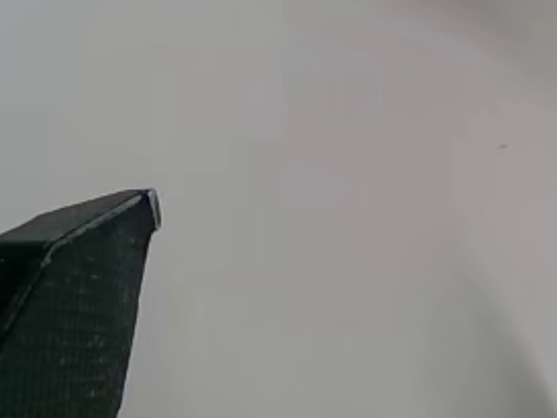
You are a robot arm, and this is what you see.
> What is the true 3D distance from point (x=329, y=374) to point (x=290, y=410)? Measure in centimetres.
Roughly 1.0 centimetres.
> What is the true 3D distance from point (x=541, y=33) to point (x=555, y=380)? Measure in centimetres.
Roughly 13.4 centimetres.
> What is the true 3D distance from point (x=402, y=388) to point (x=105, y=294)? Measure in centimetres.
Roughly 6.8 centimetres.
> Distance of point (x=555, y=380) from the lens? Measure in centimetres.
About 13.9 centimetres.
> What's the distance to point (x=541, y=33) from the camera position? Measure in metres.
0.238 metres, roughly.
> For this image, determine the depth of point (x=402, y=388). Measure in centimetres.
Its depth is about 14.1 centimetres.
